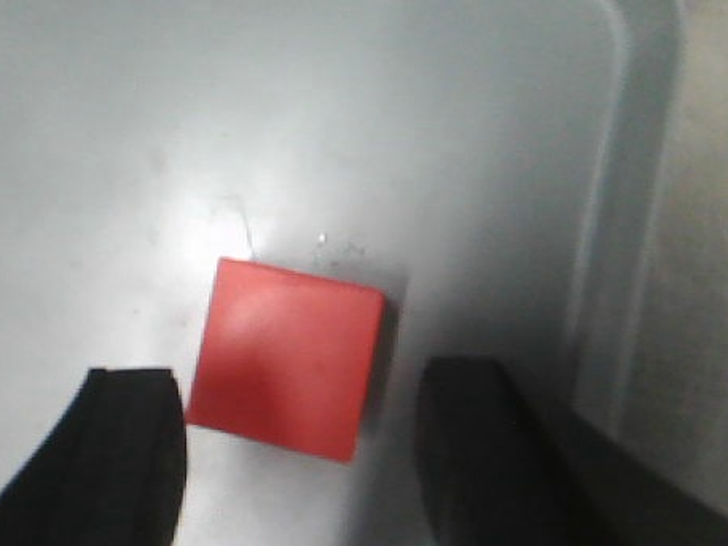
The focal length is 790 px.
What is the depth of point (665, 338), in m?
0.189
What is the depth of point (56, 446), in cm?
9.3
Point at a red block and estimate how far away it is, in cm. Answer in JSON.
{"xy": [289, 344], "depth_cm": 16.2}
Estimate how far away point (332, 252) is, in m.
0.198
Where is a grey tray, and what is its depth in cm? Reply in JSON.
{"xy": [80, 74], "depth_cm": 21.3}
